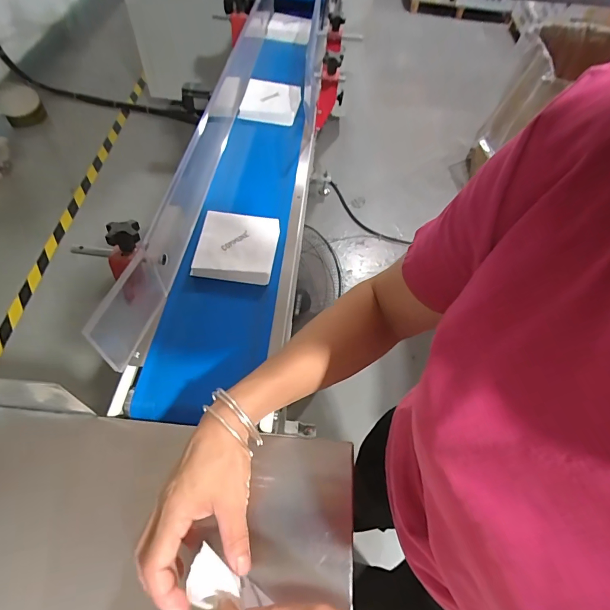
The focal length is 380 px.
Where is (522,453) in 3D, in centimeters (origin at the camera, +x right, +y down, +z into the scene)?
(11.3, 7.7, 19.5)

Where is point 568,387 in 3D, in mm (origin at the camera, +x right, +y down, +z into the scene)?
(126, 39, 180)

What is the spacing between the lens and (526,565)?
7.51 inches

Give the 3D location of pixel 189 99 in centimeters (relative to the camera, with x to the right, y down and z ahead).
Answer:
(-31.4, -55.9, 102.3)

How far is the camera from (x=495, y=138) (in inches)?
67.09

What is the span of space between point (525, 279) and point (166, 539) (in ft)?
0.985

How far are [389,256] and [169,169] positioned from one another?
50.15 inches

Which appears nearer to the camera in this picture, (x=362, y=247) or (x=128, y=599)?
(x=128, y=599)

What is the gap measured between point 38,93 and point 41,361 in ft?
5.274

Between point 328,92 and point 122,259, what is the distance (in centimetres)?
62.9

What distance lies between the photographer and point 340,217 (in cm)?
185.0

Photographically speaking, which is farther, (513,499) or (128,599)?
(128,599)

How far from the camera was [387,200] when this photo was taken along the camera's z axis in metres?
2.035

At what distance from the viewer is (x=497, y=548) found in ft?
0.668

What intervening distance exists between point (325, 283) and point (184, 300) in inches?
31.89

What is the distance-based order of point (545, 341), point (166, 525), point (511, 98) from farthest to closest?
point (511, 98)
point (166, 525)
point (545, 341)

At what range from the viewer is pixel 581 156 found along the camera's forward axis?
18.3cm

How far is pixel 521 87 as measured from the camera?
159.1cm

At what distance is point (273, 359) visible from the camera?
0.372 meters

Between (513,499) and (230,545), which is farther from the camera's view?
(230,545)

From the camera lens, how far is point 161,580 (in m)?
0.273

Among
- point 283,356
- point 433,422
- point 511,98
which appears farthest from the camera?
point 511,98

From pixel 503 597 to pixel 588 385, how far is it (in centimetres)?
12.6
